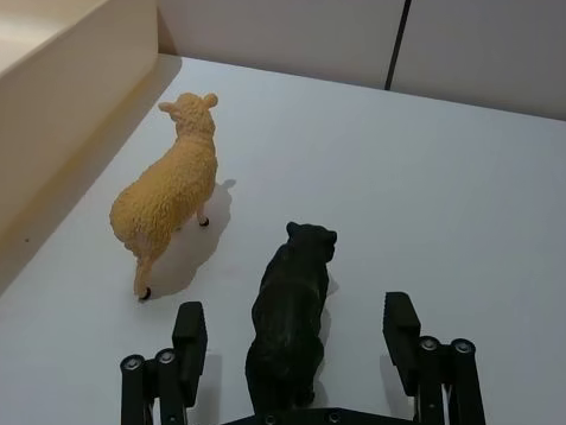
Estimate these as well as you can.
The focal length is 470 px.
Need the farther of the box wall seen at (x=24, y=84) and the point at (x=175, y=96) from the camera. Of the box wall seen at (x=24, y=84) and the point at (x=175, y=96), the one farther from the camera is the point at (x=175, y=96).
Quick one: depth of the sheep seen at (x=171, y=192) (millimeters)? The sheep seen at (x=171, y=192) has a depth from the camera of 202 millimeters.
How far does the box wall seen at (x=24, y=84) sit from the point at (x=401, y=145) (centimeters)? The point at (x=401, y=145) and the box wall seen at (x=24, y=84) are 24.6 centimeters apart.
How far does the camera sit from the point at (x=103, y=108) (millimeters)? The camera is separated from the point at (x=103, y=108) by 300 millimeters.
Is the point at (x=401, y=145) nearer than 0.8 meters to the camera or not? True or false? True
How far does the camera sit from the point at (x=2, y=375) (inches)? The point at (x=2, y=375) sits 7.4 inches from the camera.
